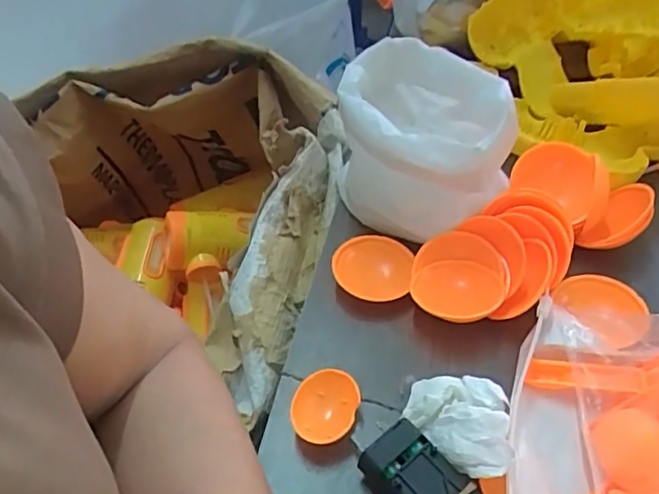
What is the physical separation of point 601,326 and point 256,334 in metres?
0.204

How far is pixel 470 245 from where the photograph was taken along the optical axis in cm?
36.9

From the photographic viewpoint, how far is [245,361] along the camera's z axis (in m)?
0.367

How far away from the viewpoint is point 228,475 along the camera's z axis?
0.243 metres

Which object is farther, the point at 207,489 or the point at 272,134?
the point at 272,134

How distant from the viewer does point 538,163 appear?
15.14 inches

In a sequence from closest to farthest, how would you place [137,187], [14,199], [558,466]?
1. [14,199]
2. [558,466]
3. [137,187]

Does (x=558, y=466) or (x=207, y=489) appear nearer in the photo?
(x=207, y=489)

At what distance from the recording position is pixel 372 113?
36.4 centimetres

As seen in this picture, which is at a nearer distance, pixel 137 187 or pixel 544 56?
pixel 544 56

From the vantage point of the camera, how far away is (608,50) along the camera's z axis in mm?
507

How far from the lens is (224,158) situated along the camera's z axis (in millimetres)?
686

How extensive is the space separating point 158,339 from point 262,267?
0.441 feet

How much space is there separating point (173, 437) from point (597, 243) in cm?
29.0

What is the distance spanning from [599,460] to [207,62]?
45.0 centimetres

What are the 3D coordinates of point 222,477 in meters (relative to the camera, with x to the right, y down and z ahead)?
(-0.045, 0.096, 0.241)

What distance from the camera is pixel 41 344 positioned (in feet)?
0.656

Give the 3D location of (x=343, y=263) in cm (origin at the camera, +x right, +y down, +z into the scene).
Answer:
(0.9, 1.1, 37.4)

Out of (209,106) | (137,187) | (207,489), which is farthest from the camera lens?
(137,187)

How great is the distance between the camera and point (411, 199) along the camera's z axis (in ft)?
1.203

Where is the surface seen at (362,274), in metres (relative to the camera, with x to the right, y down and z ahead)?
(0.021, 0.017, 0.368)

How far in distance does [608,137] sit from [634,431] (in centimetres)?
26.9

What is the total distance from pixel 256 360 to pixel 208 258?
0.709 ft
